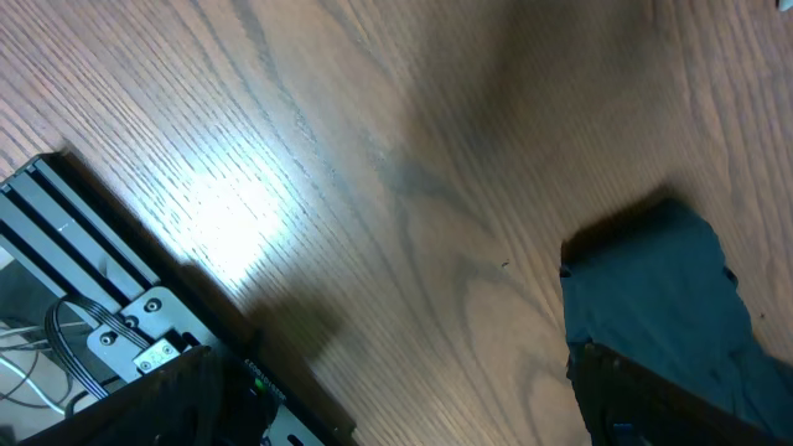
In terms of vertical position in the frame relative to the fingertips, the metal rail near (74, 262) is further up.
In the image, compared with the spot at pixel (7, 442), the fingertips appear higher.
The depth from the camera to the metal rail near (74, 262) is 26cm.
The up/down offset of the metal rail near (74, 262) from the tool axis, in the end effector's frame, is 7cm down.
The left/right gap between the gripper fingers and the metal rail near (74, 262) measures 21cm left.
